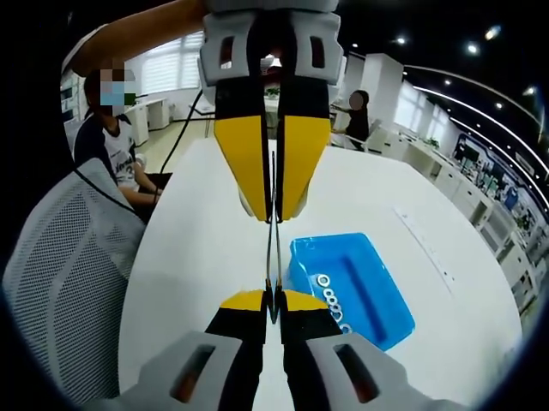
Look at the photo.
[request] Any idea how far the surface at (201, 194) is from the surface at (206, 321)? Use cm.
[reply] 25.6 centimetres
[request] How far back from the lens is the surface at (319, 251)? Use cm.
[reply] 24.4 centimetres
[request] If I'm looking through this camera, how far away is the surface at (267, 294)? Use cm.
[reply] 10.6 centimetres
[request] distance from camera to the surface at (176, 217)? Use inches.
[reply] 11.5 inches
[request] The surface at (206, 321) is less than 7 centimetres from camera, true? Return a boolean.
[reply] False
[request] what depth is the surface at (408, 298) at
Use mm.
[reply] 215 millimetres
